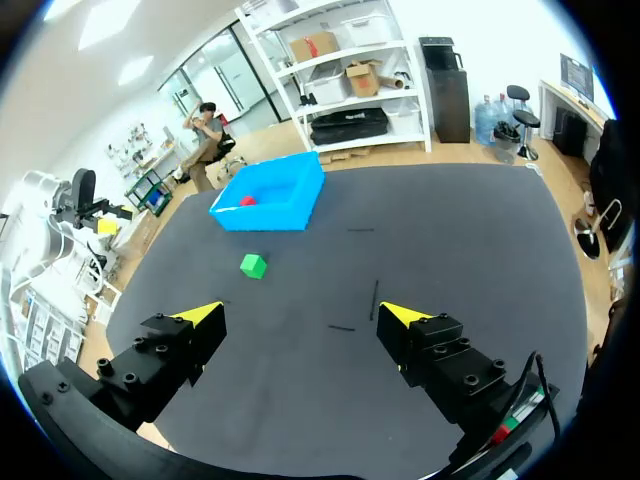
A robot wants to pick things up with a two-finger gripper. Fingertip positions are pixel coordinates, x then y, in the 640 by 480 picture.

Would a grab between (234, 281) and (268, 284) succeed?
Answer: No

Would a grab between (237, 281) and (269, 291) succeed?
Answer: No

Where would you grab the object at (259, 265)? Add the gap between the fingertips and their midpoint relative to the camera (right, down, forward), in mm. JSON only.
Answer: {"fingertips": [[239, 270], [272, 272]], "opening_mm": 76, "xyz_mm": [-95, 68, 362]}

